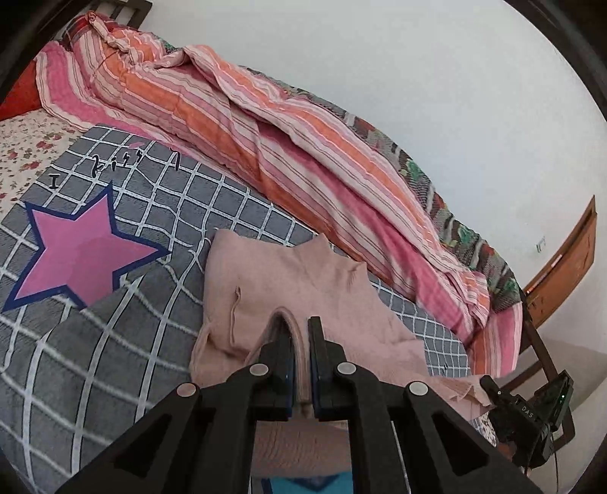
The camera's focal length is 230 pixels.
Operator: Given the surface at [213, 151] and the grey checked sheet seen at [114, 361], return the one farther from the camera.
Robot: The surface at [213, 151]
Operator: What depth would a depth sensor at the camera report for the surface at [432, 117]?
Robot: 505 mm
Operator: Does the surface at [448, 166] or the surface at [227, 247] sit farther from the camera?
Robot: The surface at [448, 166]
Operator: What's the depth of the surface at [169, 165] in this frame?
Robot: 269 mm
Operator: What is the direct line distance between the grey checked sheet seen at [114, 361] and the surface at [227, 247]?
Robot: 173 mm
Operator: Find the real distance, not the image one, between the surface at [169, 165] and the surface at [432, 117].
Robot: 684 mm
Operator: Need depth of the surface at [183, 197] from the camera.
Robot: 276 mm
